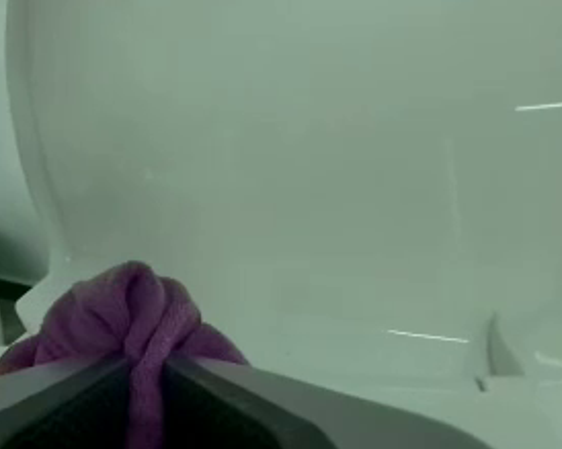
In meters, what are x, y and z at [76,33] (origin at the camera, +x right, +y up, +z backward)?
(-0.119, 0.125, -0.146)

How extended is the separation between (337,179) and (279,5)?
0.282 feet

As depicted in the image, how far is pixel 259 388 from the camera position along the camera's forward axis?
0.281 feet

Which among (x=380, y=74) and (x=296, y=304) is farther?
(x=296, y=304)

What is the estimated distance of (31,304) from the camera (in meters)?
0.153

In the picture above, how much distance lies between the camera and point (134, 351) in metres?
0.095

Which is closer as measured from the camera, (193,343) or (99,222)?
(193,343)

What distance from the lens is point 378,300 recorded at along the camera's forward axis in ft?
0.539

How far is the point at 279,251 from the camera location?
0.550 feet

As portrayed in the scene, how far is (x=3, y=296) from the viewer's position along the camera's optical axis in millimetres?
732

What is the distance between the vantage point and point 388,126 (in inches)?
5.55

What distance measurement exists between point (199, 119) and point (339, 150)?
71mm

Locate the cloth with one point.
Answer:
[130, 318]

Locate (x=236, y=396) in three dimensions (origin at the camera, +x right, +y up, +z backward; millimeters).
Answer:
(-9, -47, -80)

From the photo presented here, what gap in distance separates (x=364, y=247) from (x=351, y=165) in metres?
0.040

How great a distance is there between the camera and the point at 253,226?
16.6 cm

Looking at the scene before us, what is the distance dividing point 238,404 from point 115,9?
7.96 inches

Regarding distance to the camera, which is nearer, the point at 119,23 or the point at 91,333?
the point at 91,333
